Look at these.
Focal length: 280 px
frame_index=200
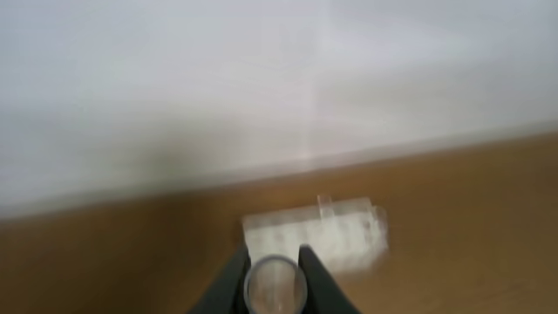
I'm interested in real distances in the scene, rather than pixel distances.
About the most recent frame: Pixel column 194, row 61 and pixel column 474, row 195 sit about 531 millimeters from each other.
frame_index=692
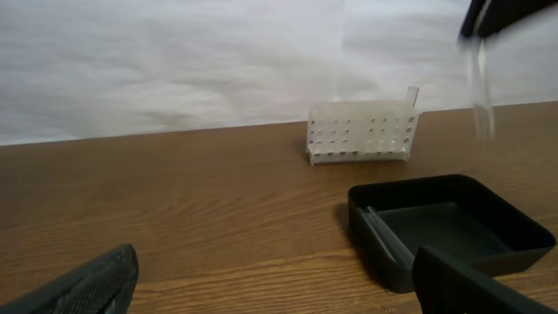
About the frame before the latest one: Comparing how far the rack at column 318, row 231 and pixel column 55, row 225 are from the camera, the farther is pixel column 55, row 225.
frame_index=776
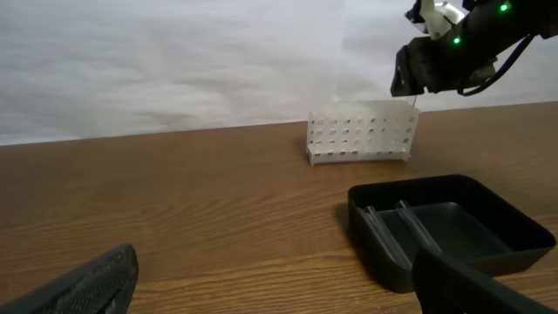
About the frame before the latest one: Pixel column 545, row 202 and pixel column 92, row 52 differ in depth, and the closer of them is pixel column 545, row 202.
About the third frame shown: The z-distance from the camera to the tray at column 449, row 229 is 352 millimeters.
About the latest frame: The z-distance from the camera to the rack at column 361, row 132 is 483 millimeters.
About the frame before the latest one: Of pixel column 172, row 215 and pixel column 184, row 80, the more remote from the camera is pixel column 184, row 80.
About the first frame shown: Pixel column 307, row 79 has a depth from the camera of 379 millimeters.
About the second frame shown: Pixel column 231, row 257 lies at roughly 318 millimeters from the camera.
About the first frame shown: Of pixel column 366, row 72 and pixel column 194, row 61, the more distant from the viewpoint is pixel column 366, row 72.
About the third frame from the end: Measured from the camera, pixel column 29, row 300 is 396 millimeters away.
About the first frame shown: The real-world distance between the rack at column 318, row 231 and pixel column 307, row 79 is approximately 202 millimeters.
